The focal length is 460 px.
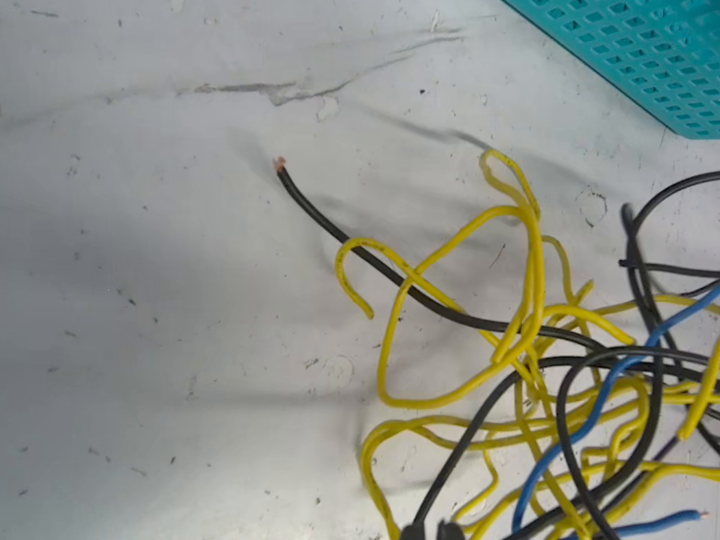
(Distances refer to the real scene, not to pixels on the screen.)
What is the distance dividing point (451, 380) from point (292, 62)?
13.0 centimetres

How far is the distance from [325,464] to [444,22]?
17.7cm

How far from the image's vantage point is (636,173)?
0.820 ft

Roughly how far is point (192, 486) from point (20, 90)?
4.57 inches

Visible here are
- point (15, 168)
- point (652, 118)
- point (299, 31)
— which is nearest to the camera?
point (15, 168)

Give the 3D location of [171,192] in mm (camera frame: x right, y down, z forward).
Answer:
(-57, -22, 157)

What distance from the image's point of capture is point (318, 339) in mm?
171

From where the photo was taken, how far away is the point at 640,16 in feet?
0.586

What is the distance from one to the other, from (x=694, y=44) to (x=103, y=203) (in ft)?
0.753

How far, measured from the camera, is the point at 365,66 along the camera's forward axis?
0.610 ft

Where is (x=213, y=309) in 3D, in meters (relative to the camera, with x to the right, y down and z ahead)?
(-0.046, 0.012, 0.159)

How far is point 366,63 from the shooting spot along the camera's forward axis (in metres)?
0.186

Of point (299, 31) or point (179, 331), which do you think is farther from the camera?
point (299, 31)

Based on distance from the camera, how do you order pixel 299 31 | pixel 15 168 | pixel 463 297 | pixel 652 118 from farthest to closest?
1. pixel 652 118
2. pixel 463 297
3. pixel 299 31
4. pixel 15 168

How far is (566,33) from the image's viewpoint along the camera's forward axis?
212 mm

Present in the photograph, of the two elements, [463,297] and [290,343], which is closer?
[290,343]

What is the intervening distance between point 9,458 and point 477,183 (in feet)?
0.590

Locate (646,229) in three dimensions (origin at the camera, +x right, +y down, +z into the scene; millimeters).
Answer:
(170, -22, 251)

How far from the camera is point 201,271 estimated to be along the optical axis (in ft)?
0.520

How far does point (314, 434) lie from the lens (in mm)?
168

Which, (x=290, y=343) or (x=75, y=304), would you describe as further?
(x=290, y=343)

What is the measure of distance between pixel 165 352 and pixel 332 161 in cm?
8.3

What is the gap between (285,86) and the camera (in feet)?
0.567
